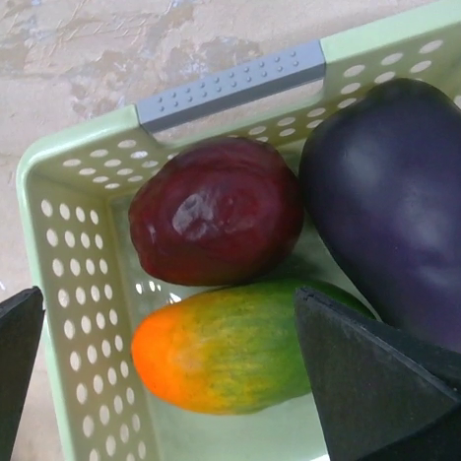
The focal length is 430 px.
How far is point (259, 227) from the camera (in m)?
0.19
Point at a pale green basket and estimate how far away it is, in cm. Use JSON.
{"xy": [453, 42], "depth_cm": 16.6}
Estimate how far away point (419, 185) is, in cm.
16.5
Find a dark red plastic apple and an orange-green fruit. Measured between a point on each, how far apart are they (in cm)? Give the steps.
Dark red plastic apple: at (216, 215), depth ≈ 18.8 cm
Orange-green fruit: at (216, 355), depth ≈ 19.3 cm
Difference in the image plane ≈ 6.3 cm
Depth difference = 19.3 − 18.8 = 0.5 cm
Distance = √(difference in the image plane² + depth difference²) = √(6.3² + 0.5²) = 6.3 cm
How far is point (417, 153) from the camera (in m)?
0.17
